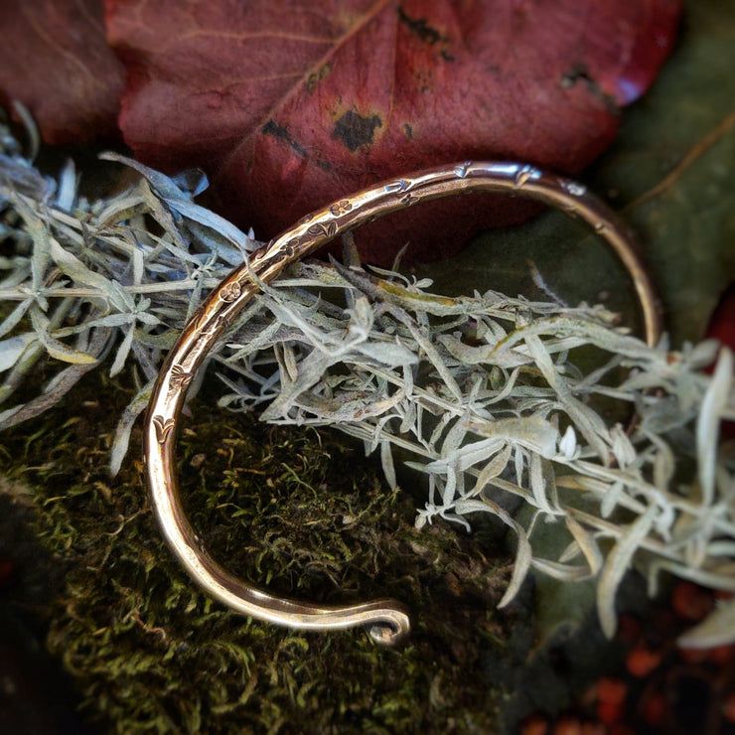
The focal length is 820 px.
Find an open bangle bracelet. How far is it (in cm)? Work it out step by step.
Position in the image: (268, 269)
Endpoints: (173, 551), (511, 166)
Span in pixels = √((511 - 173)² + (551 - 166)²) = 512 px
Actual span ≈ 5.8 cm
Distance = focal length × actual span / span in pixels = 820 × 5.8 / 512 = 9.3 cm
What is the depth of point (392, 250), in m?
0.102
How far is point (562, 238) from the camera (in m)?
0.096
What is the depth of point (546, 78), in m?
0.084
